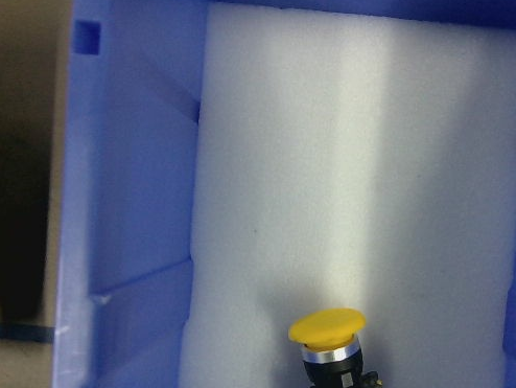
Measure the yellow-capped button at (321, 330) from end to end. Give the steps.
Physical span ≈ 3.8 cm
Endpoints: (288, 335), (365, 324)
Apparent span = sqrt((365 - 288)^2 + (335 - 324)^2) = 78 px
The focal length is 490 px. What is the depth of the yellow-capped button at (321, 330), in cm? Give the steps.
Distance from the camera = focal length * physical span / apparent span = 490 * 3.8 / 78 = 23.9 cm
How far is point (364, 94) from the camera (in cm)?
26.0
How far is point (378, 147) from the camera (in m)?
0.260
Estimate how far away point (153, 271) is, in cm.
20.8
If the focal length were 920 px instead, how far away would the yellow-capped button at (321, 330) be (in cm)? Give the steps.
Distance from the camera = focal length * physical span / apparent span = 920 * 3.8 / 78 = 44.8 cm
